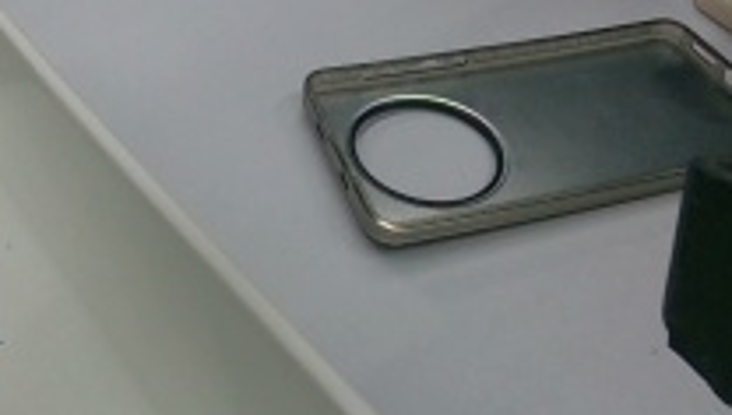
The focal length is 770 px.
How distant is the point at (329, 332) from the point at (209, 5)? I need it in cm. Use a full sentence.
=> The distance from the point at (209, 5) to the point at (329, 332) is 17.6 centimeters.
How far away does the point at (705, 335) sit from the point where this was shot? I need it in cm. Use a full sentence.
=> From where the picture was taken, the point at (705, 335) is about 9.6 centimeters away.
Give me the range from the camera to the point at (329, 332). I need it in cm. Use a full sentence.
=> The point at (329, 332) is at a depth of 22.6 centimeters.
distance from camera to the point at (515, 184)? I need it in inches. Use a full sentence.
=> From where the picture was taken, the point at (515, 184) is about 10.8 inches away.
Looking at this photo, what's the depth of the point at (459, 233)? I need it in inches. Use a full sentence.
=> The point at (459, 233) has a depth from the camera of 10.1 inches.
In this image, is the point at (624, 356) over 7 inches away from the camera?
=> Yes
